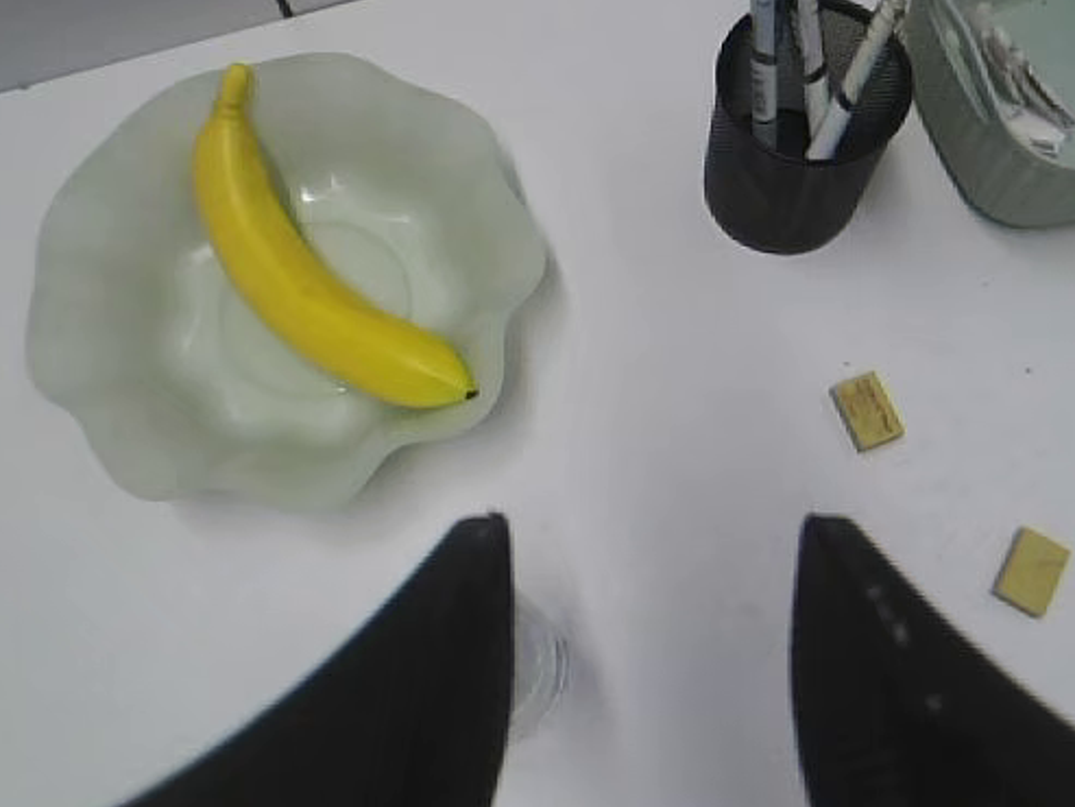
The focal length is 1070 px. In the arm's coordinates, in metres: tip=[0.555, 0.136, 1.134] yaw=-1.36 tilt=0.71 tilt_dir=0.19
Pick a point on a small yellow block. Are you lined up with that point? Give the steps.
Small yellow block: pixel (1032, 568)
Spot straight below the gripper: (619, 670)
Error right in the image ≈ 0.176 m
Error up in the image ≈ 0.042 m
Image right, in the arm's axes = (cos(yaw), sin(yaw)) = (cos(-1.36), sin(-1.36)) = (0.209, -0.978)
Image up, in the arm's axes = (-sin(yaw), cos(yaw)) = (0.978, 0.209)
Move = error right * image right + error up * image up = 0.176 * (0.209, -0.978) + 0.042 * (0.978, 0.209) = (0.078, -0.163) m
Goal = tip + move = (0.555, 0.136) + (0.078, -0.163) = (0.633, -0.027) m
Length of the move = sqrt(0.078^2 + (-0.163)^2) = 0.181 m
Lined up (within 0.02 m)? 0.181 >= 0.02, so no
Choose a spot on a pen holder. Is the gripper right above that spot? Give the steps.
Pen holder: pixel (781, 201)
Spot straight below the gripper: (619, 670)
Error right in the image ≈ 0.069 m
Error up in the image ≈ 0.194 m
Image right, in the arm's axes = (cos(yaw), sin(yaw)) = (cos(-1.36), sin(-1.36)) = (0.209, -0.978)
Image up, in the arm's axes = (-sin(yaw), cos(yaw)) = (0.978, 0.209)
Move = error right * image right + error up * image up = 0.069 * (0.209, -0.978) + 0.194 * (0.978, 0.209) = (0.204, -0.027) m
Goal = tip + move = (0.555, 0.136) + (0.204, -0.027) = (0.759, 0.109) m
Length of the move = sqrt(0.204^2 + (-0.027)^2) = 0.206 m
Lined up (within 0.02 m)? 0.206 >= 0.02, so no
